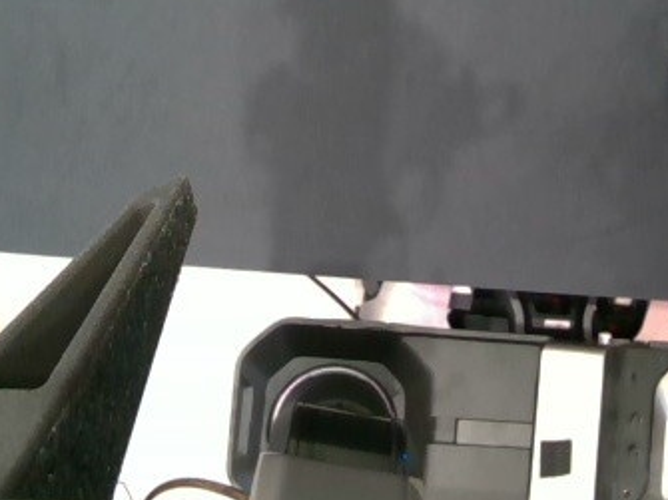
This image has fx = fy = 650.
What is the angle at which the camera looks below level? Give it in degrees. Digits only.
64
